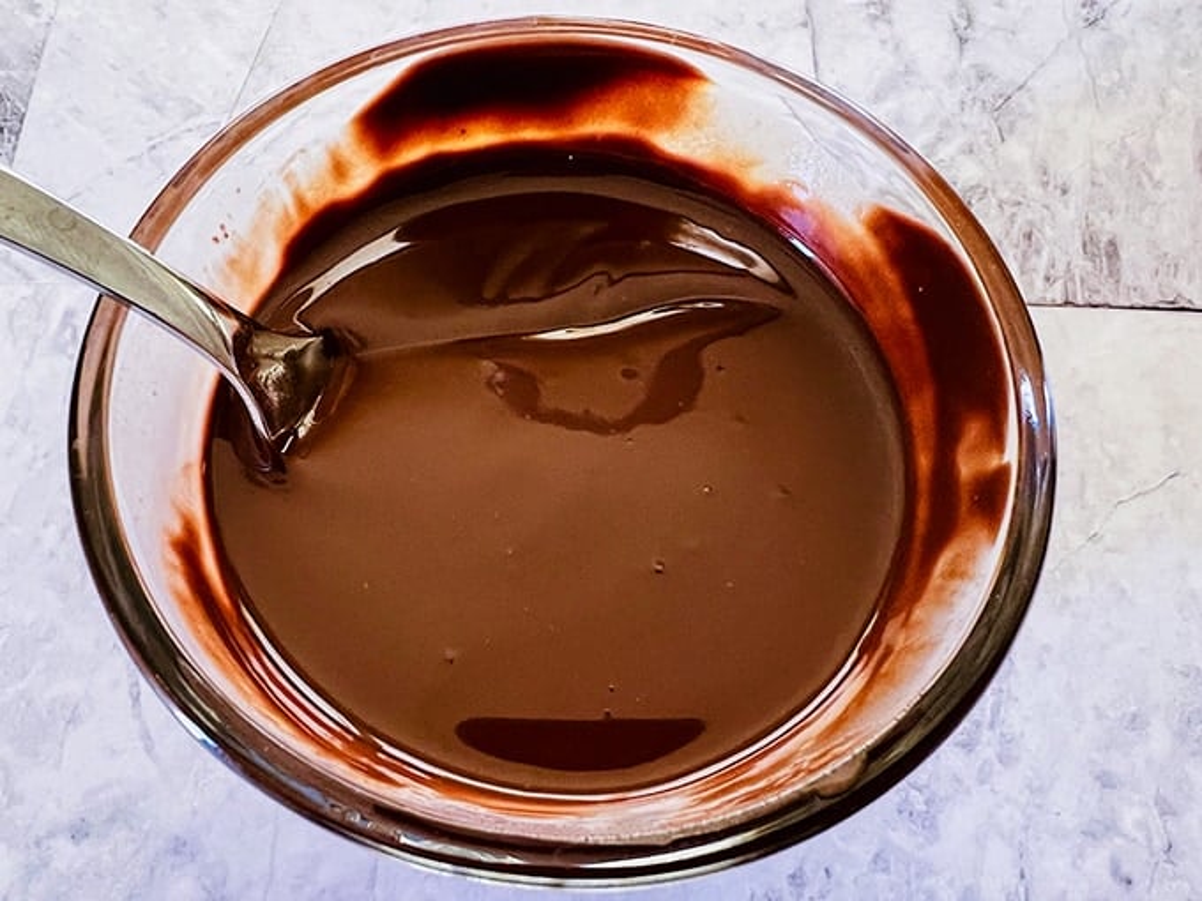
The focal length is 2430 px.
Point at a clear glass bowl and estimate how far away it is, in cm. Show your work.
Location: (481, 818)
Opposite edges: (71, 430), (1040, 543)
Apparent size = √((1040 − 71)² + (543 − 430)²) = 976 px
Real size ≈ 15.7 cm
Depth = focal length × real size / apparent size = 2430 × 15.7 / 976 = 39.1 cm
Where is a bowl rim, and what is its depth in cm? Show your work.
Location: (501, 850)
Opposite edges: (76, 511), (1045, 532)
Apparent size = √((1045 − 76)² + (532 − 511)²) = 969 px
Real size ≈ 15.1 cm
Depth = focal length × real size / apparent size = 2430 × 15.1 / 969 = 37.9 cm
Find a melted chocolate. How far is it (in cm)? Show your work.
Location: (600, 437)
Opposite edges: (182, 592), (974, 288)
Apparent size = √((974 − 182)² + (592 − 288)²) = 848 px
Real size ≈ 14.3 cm
Depth = focal length × real size / apparent size = 2430 × 14.3 / 848 = 41.0 cm
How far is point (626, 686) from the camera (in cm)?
39.3
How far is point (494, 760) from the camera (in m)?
0.39
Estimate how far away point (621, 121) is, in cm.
44.4
